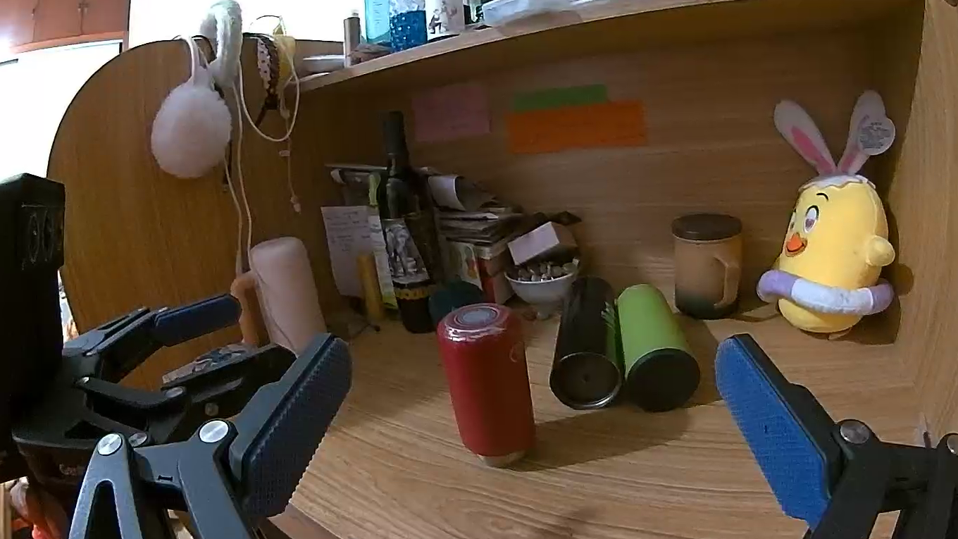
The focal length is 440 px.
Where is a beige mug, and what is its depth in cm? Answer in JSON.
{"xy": [706, 240], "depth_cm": 47.2}
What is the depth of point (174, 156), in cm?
37.3
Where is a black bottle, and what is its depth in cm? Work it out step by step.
Location: (404, 196)
Opposite edges: (388, 112), (427, 332)
Size in pixels = √((427 − 388)² + (332 − 112)²) = 223 px
Physical size ≈ 29.0 cm
Distance = focal length × physical size / size in pixels = 440 × 29.0 / 223 = 57.2 cm
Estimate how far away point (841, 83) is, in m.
0.428
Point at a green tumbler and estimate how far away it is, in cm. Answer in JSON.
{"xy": [663, 370], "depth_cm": 33.7}
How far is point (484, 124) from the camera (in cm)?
66.0
